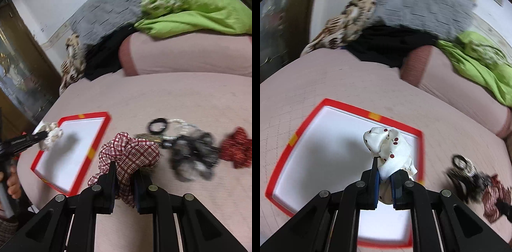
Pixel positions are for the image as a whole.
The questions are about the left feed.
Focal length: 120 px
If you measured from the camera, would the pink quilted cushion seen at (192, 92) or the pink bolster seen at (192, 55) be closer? pink quilted cushion
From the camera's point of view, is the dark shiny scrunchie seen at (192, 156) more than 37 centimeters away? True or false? False.
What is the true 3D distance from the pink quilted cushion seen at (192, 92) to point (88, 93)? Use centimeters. 48.6
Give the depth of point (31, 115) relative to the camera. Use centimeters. 88.3
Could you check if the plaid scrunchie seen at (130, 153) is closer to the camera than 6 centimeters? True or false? False.
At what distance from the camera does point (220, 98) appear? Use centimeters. 26.3
